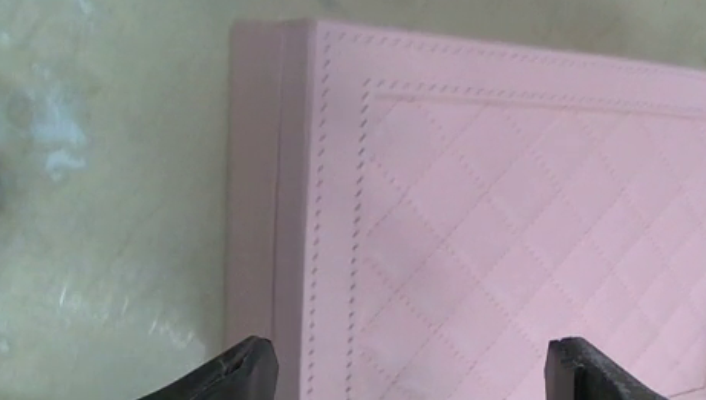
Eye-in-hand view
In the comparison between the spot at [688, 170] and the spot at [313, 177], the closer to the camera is the spot at [313, 177].
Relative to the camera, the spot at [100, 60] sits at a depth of 27.7 centimetres.
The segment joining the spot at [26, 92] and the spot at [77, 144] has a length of 2.5 centimetres.
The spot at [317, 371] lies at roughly 22.1 centimetres from the camera.
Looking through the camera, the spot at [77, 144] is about 28.2 centimetres away.
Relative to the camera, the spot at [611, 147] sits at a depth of 24.8 centimetres.
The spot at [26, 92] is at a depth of 27.1 centimetres.
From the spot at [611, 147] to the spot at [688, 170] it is 4.7 centimetres.
